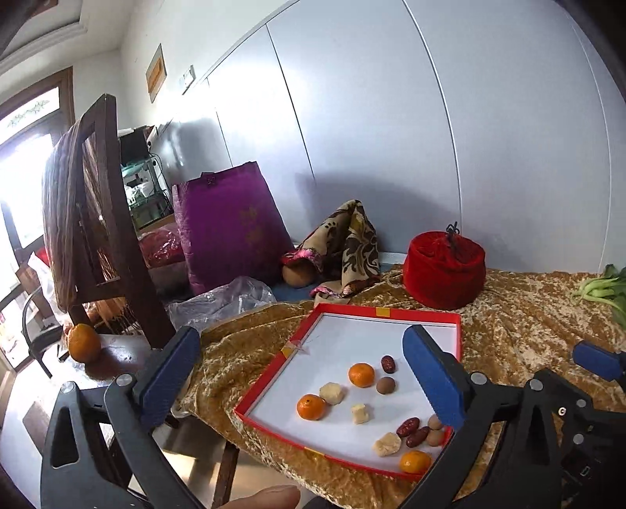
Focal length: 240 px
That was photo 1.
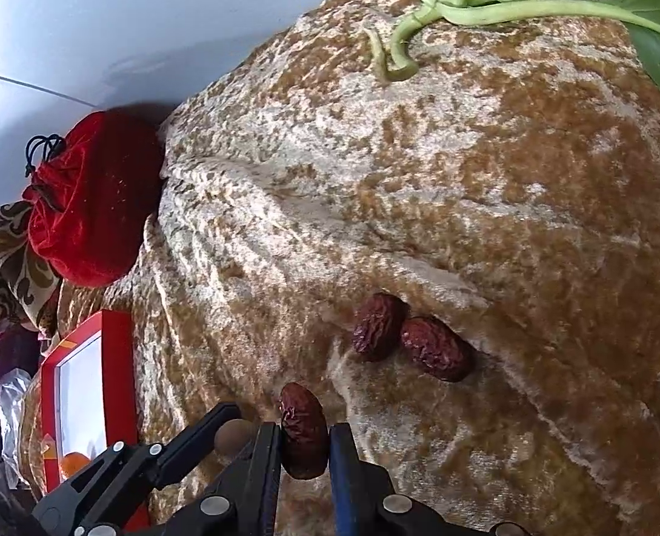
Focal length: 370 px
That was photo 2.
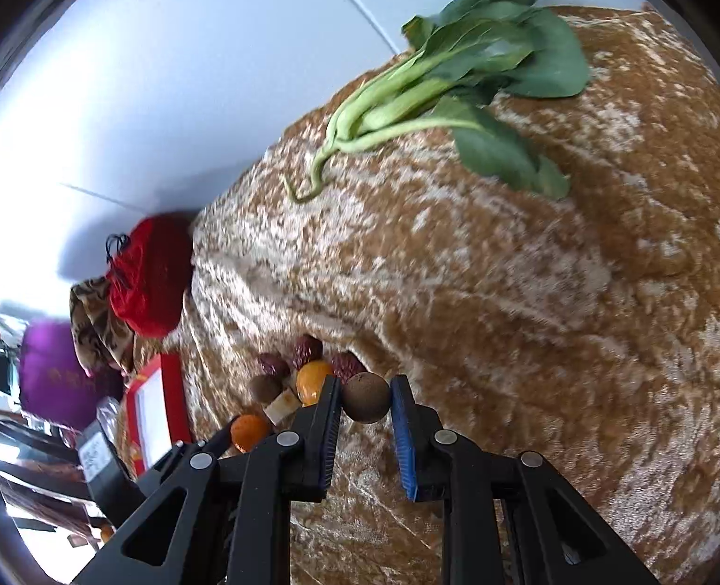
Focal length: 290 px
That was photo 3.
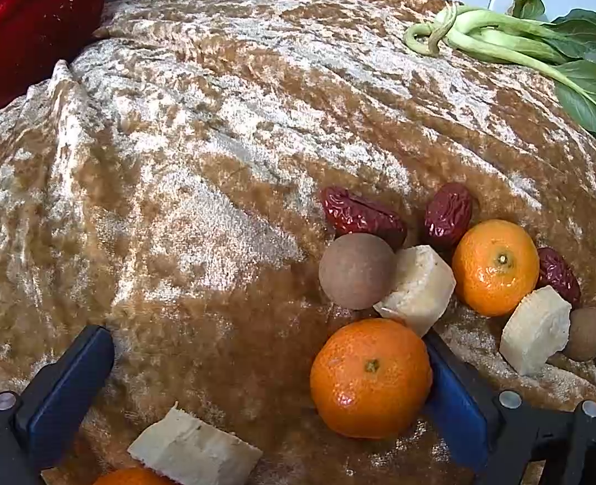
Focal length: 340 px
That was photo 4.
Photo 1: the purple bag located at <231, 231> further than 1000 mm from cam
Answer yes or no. no
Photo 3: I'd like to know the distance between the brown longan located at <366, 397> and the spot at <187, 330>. 281 mm
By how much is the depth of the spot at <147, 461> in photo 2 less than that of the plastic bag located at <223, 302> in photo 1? 326 mm
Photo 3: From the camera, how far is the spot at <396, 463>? 138 mm
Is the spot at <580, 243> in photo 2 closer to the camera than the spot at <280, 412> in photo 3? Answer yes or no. yes
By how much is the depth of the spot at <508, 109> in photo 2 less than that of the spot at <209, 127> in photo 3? 107 mm
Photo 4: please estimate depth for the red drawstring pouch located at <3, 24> 105 mm
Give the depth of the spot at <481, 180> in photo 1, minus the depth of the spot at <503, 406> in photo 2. 246 mm
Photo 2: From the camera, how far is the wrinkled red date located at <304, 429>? 108 mm
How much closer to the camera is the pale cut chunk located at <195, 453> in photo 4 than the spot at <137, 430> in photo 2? 177 mm
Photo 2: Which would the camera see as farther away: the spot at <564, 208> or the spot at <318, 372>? the spot at <318, 372>
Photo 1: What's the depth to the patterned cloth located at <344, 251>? 478 mm
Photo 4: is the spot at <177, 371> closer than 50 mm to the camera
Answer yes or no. no
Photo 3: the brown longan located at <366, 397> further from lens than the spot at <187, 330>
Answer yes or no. no
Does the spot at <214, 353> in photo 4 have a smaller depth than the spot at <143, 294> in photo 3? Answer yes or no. yes
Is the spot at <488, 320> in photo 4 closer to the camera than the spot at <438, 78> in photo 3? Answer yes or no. yes
